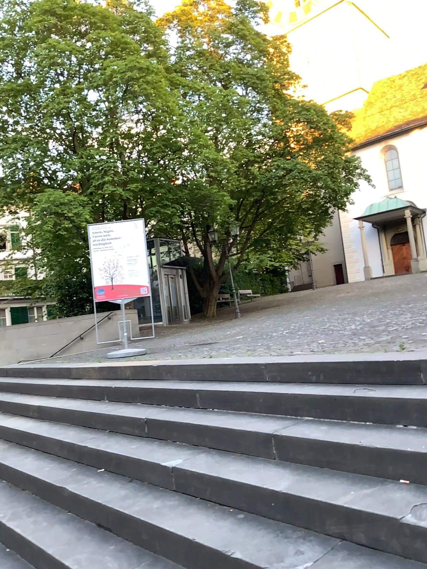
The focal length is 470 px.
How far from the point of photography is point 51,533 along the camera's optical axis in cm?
278

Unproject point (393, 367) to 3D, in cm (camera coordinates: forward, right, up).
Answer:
(276, 106, -52)

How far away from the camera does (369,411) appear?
2557mm

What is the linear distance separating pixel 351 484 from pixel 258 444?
691 mm

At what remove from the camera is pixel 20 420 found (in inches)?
185

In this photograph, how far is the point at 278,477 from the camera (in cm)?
233

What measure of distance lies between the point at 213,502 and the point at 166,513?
25 cm

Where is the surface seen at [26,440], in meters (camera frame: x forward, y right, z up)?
(4.34, -1.70, -1.48)

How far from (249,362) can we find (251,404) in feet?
1.94

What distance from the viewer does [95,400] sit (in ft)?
15.5

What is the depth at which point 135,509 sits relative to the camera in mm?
2586

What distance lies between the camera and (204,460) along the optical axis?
2.79m

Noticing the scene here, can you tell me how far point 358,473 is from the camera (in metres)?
2.22

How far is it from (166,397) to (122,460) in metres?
0.88

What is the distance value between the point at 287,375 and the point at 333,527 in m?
1.49

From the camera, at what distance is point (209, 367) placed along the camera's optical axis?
4.17m

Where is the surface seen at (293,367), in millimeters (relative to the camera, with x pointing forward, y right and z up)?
(3385, 580, -634)
